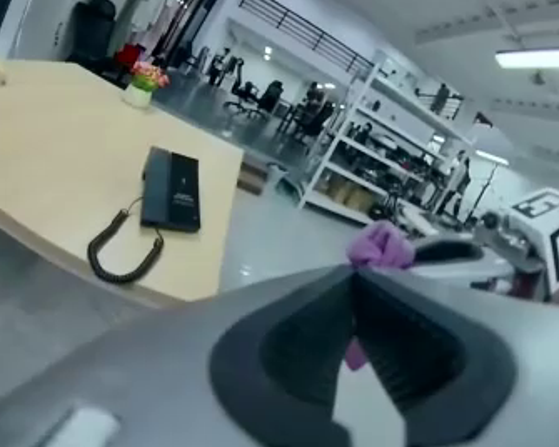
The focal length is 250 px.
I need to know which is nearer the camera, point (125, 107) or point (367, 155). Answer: Point (125, 107), it seems.
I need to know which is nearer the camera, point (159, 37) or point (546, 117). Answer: Point (546, 117), it seems.
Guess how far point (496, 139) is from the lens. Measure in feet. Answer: 10.3 ft, roughly.
